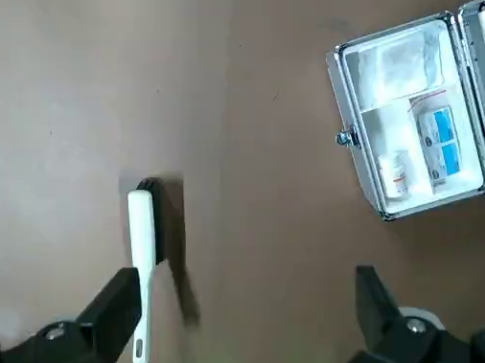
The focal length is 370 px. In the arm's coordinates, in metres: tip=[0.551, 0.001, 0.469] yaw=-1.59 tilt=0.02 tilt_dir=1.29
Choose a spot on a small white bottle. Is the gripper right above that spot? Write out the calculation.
Small white bottle: pixel (390, 162)
Spot straight below the gripper: (273, 143)
Error right in the image: about 0.161 m
Error up in the image: about -0.015 m
Image right, in the arm's axes = (cos(yaw), sin(yaw)) = (cos(-1.59), sin(-1.59)) = (-0.019, -1.000)
Image up, in the arm's axes = (-sin(yaw), cos(yaw)) = (1.000, -0.019)
Move = error right * image right + error up * image up = 0.161 * (-0.019, -1.000) + (-0.015) * (1.000, -0.019) = (-0.018, -0.161) m
New position = tip + move = (0.551, 0.001) + (-0.018, -0.161) = (0.533, -0.160) m
Distance to move = sqrt((-0.018)^2 + (-0.161)^2) = 0.162 m
Lined up (within 0.02 m)? 0.162 >= 0.02, so no
